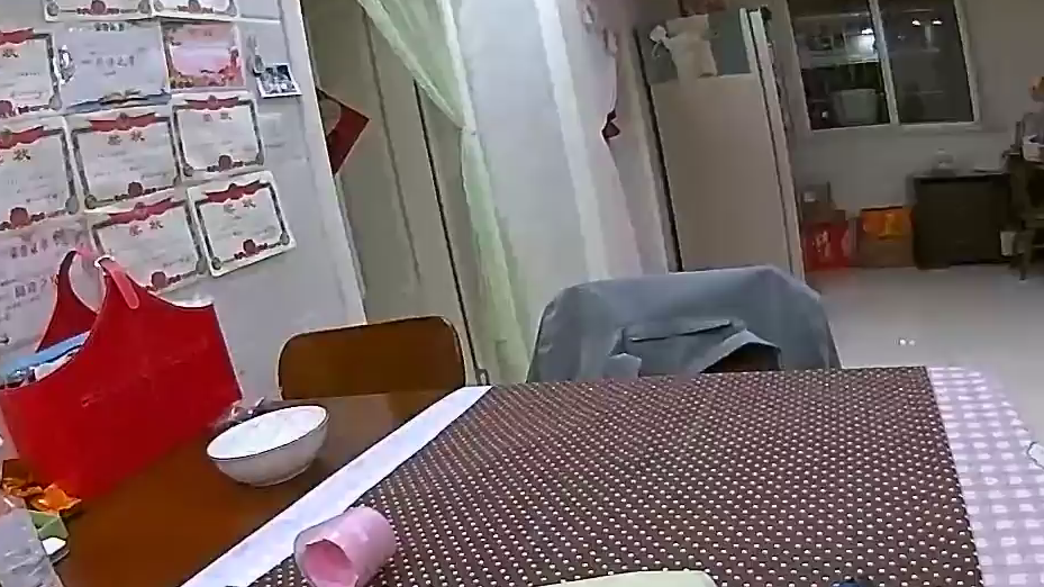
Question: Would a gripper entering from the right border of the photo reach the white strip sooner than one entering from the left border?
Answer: No

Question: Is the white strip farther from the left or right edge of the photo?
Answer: Right

